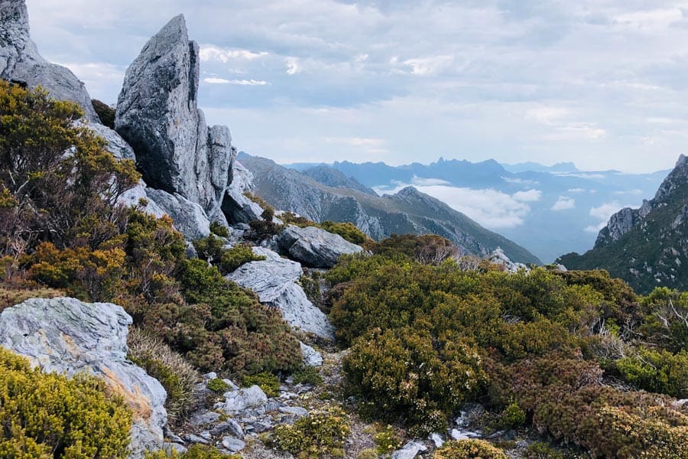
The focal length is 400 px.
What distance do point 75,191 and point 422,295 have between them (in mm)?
14284

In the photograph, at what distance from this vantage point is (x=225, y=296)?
15.7 meters

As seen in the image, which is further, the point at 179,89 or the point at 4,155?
the point at 179,89

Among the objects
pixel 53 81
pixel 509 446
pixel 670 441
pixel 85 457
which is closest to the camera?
pixel 85 457

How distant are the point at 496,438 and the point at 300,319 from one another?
9.86 metres

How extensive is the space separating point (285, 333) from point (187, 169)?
58.3 ft

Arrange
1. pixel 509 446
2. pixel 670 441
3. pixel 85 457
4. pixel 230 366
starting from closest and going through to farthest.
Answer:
pixel 85 457 < pixel 670 441 < pixel 509 446 < pixel 230 366

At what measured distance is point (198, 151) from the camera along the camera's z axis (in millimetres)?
29500

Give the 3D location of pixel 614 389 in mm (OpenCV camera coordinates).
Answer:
(6825, 4034, 9992)

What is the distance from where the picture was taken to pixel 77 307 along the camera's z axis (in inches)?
357

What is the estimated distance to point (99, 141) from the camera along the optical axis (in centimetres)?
1612

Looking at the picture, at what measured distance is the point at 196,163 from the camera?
2927 cm

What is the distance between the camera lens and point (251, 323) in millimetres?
14375

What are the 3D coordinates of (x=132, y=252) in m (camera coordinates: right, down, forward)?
(-8.20, 0.90, 15.38)

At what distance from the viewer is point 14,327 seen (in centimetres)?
771

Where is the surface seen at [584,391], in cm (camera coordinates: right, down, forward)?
(597, 401, 985)

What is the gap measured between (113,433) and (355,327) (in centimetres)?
1135

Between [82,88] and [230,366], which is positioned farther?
[82,88]

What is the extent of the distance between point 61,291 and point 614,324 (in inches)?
791

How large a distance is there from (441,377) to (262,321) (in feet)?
22.2

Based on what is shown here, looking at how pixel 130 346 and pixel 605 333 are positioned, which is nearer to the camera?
pixel 130 346

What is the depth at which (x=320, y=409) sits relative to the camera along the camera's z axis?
10180mm

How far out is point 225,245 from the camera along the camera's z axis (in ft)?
79.6
